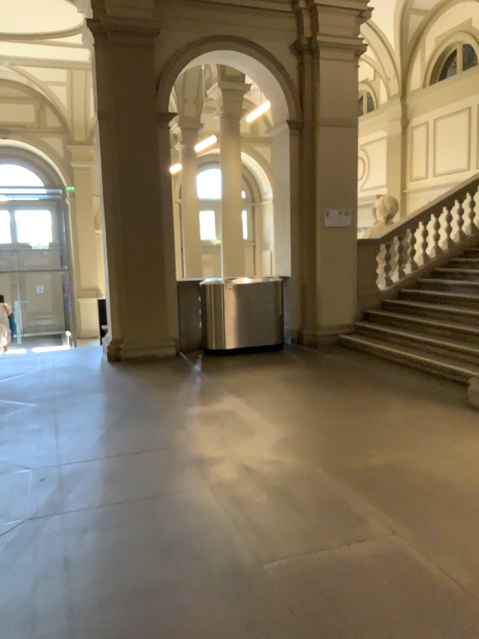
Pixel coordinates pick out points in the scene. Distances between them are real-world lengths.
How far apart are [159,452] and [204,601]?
1.68 m

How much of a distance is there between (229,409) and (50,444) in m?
1.52

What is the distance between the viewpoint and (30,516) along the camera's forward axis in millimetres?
2936

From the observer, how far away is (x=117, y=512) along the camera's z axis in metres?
2.95

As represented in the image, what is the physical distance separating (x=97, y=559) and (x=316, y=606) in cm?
104

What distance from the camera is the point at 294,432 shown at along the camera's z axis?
415 centimetres

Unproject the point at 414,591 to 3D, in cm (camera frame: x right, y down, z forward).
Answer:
(72, 113, 222)

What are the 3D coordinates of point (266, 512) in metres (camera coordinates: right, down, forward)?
(0.14, 1.05, 2.91)

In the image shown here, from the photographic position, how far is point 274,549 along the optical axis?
2.55m

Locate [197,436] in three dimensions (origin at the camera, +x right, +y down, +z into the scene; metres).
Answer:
(-0.33, 0.91, 4.08)

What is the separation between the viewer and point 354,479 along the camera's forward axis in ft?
10.8

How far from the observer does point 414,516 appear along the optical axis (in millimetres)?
2824

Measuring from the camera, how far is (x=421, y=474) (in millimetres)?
3338

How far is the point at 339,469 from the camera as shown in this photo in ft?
11.3

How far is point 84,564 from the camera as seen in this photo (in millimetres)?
2475
